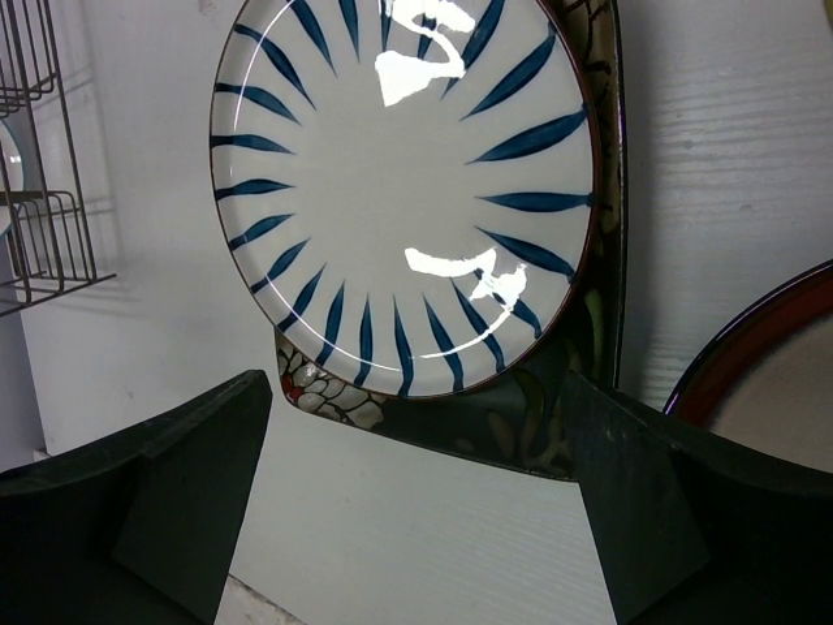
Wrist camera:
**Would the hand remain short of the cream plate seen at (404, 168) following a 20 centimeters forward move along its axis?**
no

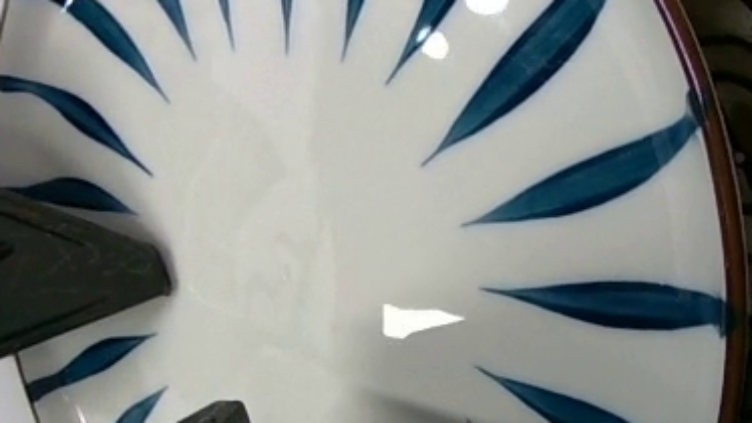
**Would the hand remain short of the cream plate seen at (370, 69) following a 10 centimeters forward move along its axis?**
no

